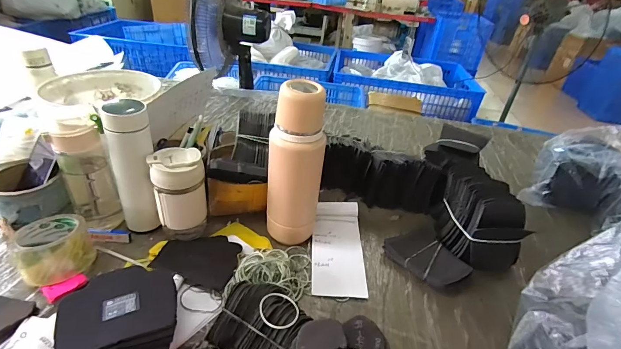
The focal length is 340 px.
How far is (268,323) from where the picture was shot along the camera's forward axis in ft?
1.372

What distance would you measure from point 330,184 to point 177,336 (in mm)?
435

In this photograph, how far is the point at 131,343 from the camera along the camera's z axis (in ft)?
1.237

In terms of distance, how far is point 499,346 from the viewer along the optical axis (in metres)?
0.484

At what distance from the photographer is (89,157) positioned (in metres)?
0.534

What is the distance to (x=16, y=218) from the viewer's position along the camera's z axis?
524mm

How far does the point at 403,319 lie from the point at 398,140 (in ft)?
1.984

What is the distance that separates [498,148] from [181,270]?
0.928 m

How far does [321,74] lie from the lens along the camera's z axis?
2.638 meters

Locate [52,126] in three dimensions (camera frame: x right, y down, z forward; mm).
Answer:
(-385, -71, 496)

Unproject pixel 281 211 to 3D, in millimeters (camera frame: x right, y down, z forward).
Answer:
(-50, 62, 566)

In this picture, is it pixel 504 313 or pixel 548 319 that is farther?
pixel 504 313

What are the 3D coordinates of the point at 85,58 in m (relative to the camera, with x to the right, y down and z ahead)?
(-0.814, -0.418, 1.211)

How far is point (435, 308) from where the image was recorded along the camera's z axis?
1.743 feet

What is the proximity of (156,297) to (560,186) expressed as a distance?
826mm

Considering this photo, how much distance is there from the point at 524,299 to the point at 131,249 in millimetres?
623

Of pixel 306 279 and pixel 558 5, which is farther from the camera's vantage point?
pixel 558 5

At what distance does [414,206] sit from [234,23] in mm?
903

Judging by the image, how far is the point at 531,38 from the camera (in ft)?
7.623

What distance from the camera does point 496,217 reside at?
1.913 feet

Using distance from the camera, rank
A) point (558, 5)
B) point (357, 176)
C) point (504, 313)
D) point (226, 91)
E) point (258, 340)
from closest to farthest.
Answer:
point (258, 340)
point (504, 313)
point (357, 176)
point (226, 91)
point (558, 5)

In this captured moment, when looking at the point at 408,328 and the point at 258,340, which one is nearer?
the point at 258,340

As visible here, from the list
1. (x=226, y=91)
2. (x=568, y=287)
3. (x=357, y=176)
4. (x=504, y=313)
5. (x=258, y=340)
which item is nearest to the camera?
(x=258, y=340)
